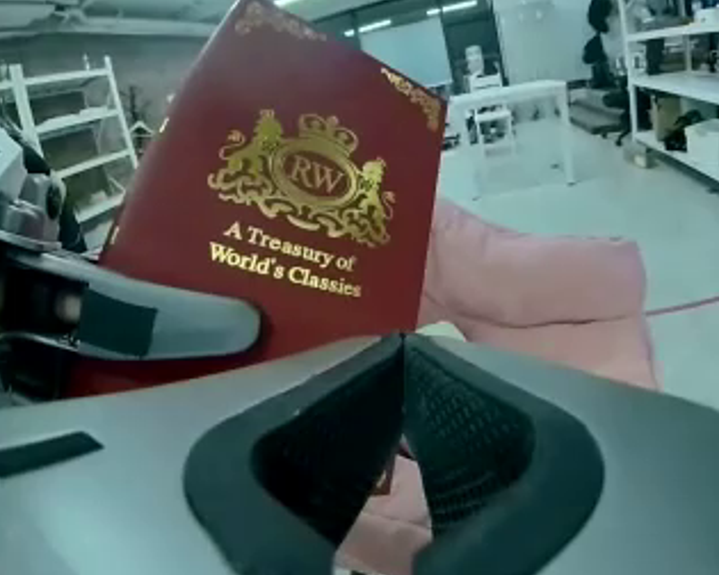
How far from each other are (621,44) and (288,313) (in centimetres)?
516.7

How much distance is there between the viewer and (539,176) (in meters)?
2.16

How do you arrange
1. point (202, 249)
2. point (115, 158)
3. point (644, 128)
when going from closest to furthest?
1. point (202, 249)
2. point (644, 128)
3. point (115, 158)

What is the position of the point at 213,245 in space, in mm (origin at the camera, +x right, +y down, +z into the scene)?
(-75, -19, 176)

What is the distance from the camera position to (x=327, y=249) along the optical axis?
8.02 inches

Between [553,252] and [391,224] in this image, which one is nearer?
[391,224]

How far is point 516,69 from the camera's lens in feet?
11.84

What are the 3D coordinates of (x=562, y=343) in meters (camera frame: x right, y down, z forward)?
(0.341, 0.113, 0.555)

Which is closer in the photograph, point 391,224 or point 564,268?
point 391,224

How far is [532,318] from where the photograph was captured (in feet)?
1.93

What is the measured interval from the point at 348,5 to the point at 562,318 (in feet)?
16.24

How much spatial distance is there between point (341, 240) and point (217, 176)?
7.8cm

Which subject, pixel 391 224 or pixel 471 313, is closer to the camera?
pixel 391 224

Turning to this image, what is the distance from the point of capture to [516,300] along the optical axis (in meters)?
0.60

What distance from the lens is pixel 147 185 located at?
0.16 meters

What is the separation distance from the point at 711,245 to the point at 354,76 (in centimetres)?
167.1

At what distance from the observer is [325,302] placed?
0.668 feet

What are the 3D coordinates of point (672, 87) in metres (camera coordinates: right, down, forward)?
(1.797, -1.021, 1.266)

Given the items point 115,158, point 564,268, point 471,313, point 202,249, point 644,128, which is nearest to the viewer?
point 202,249

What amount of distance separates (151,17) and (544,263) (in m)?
5.26

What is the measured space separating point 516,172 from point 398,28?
2.97 meters

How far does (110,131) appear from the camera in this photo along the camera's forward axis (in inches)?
110.01

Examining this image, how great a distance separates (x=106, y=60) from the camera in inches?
91.81
